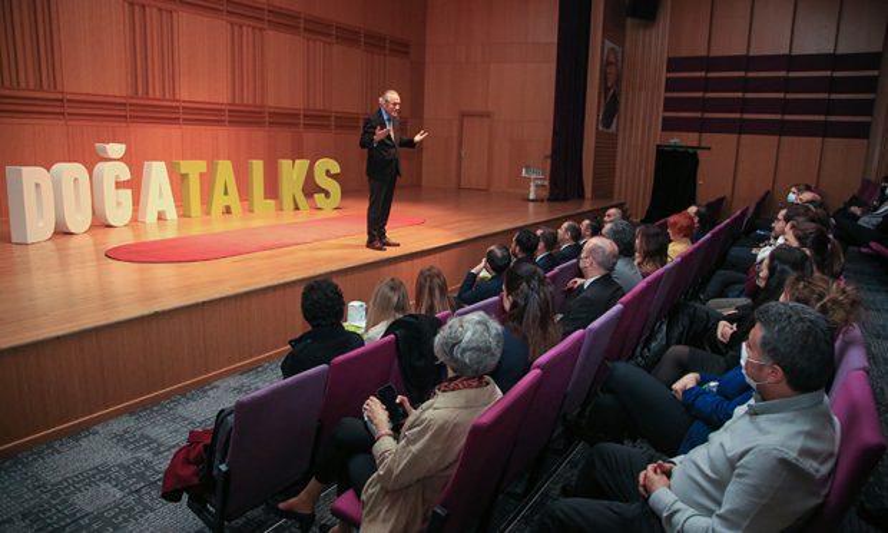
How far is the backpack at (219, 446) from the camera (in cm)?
217.0
